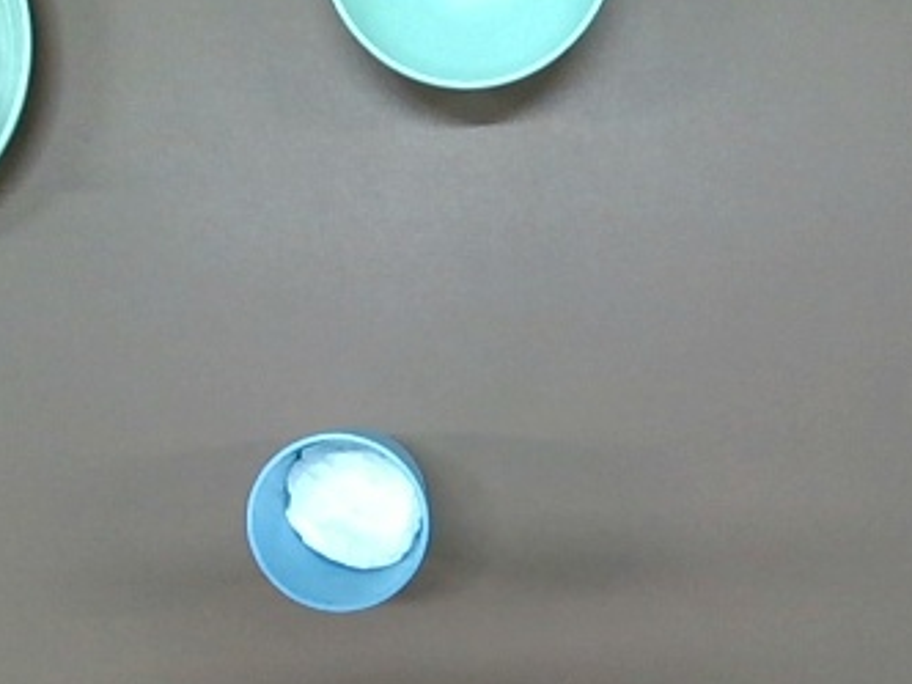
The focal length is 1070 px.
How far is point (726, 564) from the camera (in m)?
0.571
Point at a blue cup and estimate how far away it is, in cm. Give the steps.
Pixel: (336, 589)
Edges: (339, 432), (339, 611)
Size in pixels = 611 − 432 = 179 px
Real size ≈ 9.1 cm
Depth = focal length × real size / size in pixels = 1070 × 9.1 / 179 = 54.4 cm
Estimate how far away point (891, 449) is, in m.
0.562
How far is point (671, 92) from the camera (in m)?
0.537
